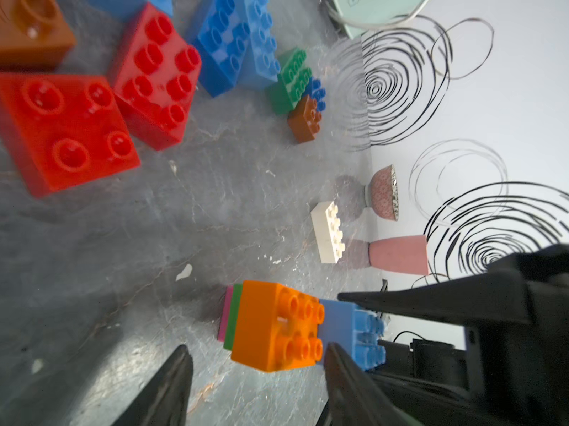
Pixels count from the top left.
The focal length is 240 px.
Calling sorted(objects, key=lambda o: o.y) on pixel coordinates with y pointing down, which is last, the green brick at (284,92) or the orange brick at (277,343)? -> The orange brick.
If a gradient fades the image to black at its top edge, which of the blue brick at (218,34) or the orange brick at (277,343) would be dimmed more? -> The blue brick.
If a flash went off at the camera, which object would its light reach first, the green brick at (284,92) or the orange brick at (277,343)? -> The orange brick.
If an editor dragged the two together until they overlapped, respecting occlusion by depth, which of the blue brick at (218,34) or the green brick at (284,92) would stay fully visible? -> The blue brick.
